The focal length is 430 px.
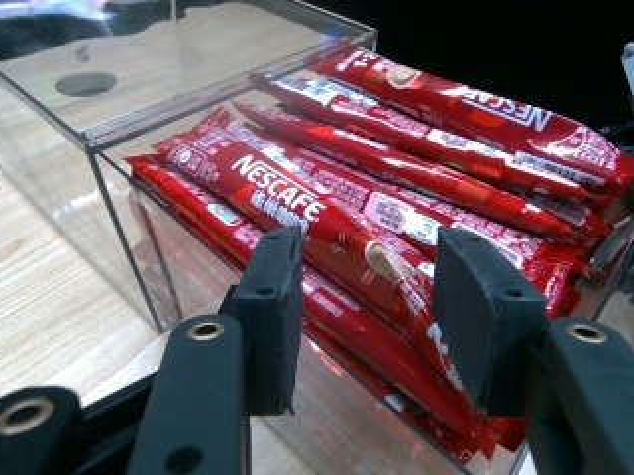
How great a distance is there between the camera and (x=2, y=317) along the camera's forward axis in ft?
0.714

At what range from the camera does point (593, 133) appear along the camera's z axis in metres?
0.155

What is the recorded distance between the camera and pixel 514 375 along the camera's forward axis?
0.072m

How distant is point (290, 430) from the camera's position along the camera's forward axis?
17.2 centimetres

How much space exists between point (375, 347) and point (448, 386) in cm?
2.0

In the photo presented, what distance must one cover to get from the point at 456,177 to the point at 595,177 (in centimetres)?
5.0

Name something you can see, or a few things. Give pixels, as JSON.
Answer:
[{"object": "clear box", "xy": [105, 127]}]

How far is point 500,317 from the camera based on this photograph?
0.069 meters

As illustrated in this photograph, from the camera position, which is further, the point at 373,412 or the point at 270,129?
the point at 270,129

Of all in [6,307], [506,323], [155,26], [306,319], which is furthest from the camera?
[155,26]

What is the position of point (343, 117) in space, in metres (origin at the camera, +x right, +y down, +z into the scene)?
(0.011, -0.048, 0.172)

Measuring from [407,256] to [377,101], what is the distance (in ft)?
0.296

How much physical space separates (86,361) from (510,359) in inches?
7.78

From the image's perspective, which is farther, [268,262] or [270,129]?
[270,129]

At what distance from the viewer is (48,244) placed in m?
0.253

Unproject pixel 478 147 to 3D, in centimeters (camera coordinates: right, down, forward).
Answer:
(5.9, -3.3, 15.6)

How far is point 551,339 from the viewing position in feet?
0.213

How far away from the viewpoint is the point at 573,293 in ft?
0.432
